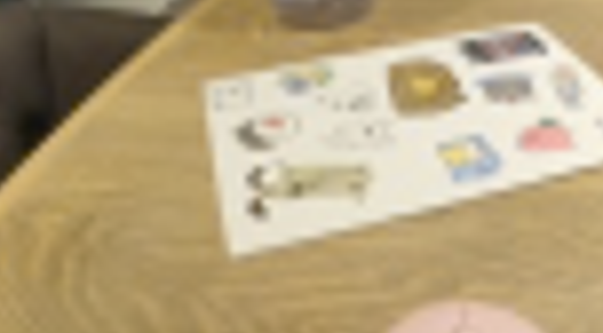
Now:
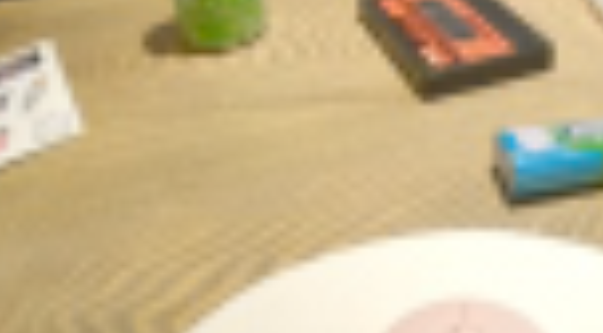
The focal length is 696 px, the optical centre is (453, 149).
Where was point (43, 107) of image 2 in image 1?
[594, 106]
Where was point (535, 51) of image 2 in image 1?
out of view
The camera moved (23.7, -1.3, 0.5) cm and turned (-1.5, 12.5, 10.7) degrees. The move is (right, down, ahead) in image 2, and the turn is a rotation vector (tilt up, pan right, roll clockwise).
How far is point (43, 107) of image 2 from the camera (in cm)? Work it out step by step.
Match in image 1: (594, 106)
Lens distortion: too large to triangulate
Depth ≈ 37.1 cm
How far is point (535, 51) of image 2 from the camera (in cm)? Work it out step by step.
Match in image 1: out of view, so can't triangulate
Depth ≈ 37.5 cm
